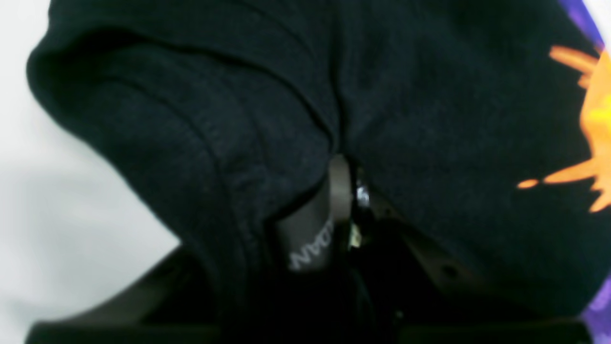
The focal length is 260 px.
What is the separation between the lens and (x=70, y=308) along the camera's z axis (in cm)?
12.4

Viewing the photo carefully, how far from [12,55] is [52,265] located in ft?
0.315

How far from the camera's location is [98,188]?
12.0 cm

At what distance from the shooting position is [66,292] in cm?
12.3

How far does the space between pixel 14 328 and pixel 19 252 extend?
0.128 feet

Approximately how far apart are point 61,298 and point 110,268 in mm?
28

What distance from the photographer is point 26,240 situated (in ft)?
0.389

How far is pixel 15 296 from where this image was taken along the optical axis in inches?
4.71

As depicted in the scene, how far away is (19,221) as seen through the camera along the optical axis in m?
0.117

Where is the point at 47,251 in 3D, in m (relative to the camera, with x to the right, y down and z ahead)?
(-0.124, 0.036, 0.120)

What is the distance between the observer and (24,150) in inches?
4.43

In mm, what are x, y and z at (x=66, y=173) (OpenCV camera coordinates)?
(-112, -1, 117)

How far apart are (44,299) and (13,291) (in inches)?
0.56

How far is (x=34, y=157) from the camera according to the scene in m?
0.114

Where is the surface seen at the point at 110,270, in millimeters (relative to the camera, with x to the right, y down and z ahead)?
(-97, 46, 124)

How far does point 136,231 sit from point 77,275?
0.035m

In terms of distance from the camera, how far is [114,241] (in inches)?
4.84
